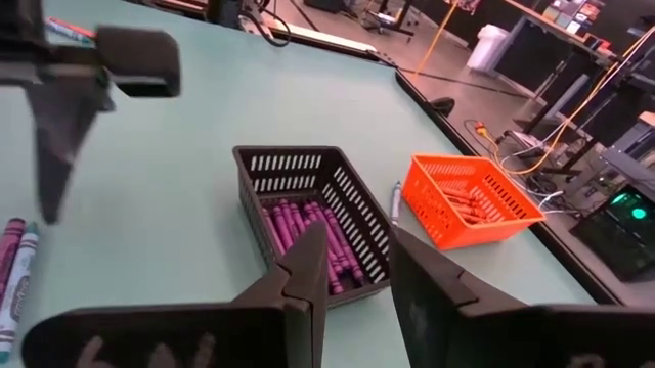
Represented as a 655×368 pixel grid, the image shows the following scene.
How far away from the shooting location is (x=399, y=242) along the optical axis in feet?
0.30

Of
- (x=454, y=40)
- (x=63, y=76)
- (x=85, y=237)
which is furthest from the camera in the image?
(x=454, y=40)

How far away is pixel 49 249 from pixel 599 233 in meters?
3.00

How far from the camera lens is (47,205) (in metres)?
0.19

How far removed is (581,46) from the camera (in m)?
2.84

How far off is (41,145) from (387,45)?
14.249 ft

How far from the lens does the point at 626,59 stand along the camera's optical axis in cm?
247.6

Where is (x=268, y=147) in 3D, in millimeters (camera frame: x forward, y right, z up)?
(296, -57, 33)

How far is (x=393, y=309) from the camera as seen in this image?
11.08 inches

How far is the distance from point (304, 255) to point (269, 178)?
239mm

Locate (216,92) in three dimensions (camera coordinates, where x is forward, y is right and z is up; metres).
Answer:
(0.434, -0.152, 0.122)

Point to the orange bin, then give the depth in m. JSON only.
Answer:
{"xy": [440, 210], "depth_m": 0.355}

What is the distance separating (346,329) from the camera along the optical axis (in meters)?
0.25

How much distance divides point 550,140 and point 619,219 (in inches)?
44.39

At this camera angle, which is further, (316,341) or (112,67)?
(112,67)

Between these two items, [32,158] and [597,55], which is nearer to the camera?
[32,158]

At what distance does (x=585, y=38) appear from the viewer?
116.01 inches

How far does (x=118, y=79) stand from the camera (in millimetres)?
192
